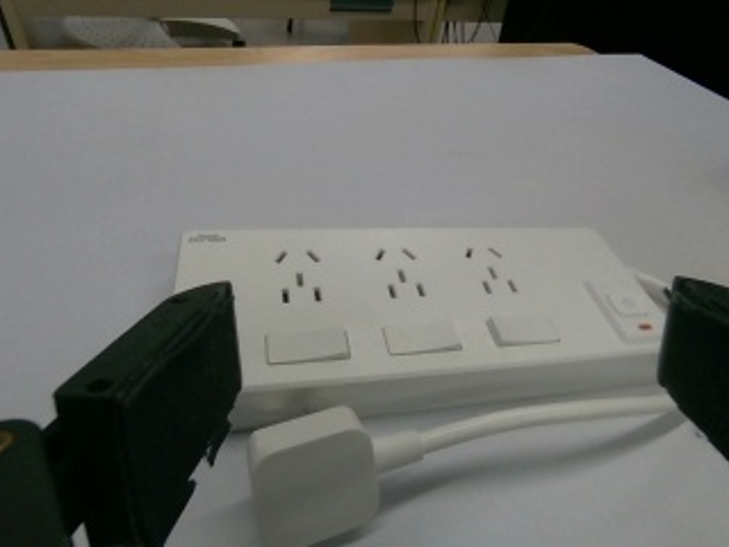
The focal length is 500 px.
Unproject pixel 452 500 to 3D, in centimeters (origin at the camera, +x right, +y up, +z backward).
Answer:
(3.1, -8.0, -17.1)

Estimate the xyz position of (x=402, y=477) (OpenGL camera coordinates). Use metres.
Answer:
(0.014, -0.073, -0.175)

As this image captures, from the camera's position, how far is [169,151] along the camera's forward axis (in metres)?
0.314

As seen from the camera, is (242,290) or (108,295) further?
(108,295)

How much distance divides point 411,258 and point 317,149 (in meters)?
0.146

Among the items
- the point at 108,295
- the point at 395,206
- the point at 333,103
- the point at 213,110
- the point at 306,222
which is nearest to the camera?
the point at 108,295

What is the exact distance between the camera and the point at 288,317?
7.59 inches

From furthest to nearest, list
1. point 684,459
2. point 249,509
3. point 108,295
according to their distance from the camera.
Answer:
point 108,295 > point 684,459 > point 249,509

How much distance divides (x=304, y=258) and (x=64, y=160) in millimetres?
173

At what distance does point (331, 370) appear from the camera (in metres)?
0.177

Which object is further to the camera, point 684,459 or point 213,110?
point 213,110

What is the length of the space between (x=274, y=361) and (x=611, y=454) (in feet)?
0.451

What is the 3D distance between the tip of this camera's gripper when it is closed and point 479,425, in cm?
7.0

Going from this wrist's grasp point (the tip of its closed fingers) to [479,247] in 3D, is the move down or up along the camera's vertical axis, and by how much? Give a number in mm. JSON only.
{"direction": "up", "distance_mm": 20}

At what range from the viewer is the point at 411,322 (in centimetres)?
19.9

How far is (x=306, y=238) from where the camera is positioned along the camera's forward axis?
0.751 ft

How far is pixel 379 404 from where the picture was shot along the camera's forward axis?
7.35 inches

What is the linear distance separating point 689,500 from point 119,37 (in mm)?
1962

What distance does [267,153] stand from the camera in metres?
0.327

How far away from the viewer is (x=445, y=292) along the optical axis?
8.42 inches

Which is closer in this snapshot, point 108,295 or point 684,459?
point 684,459

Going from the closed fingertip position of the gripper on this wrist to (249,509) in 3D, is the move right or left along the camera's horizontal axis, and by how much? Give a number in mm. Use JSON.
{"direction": "left", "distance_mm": 54}

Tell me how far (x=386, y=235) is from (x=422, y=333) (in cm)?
6.1

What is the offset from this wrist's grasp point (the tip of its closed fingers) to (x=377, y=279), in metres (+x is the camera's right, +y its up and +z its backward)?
(-0.011, 0.005, -0.103)

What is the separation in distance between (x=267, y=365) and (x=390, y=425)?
53mm

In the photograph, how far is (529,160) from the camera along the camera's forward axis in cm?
36.8

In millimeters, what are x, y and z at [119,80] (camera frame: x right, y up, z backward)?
(-182, 144, -379)
